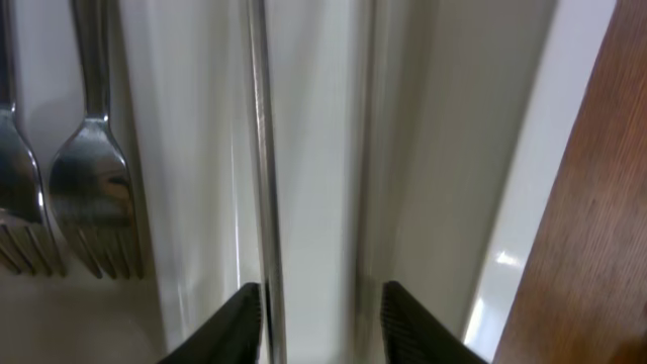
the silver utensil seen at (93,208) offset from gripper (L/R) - 88 millimetres to the left
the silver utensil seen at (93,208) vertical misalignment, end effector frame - 8 millimetres up
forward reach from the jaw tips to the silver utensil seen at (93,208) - 37 millimetres
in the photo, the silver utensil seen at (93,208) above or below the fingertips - above
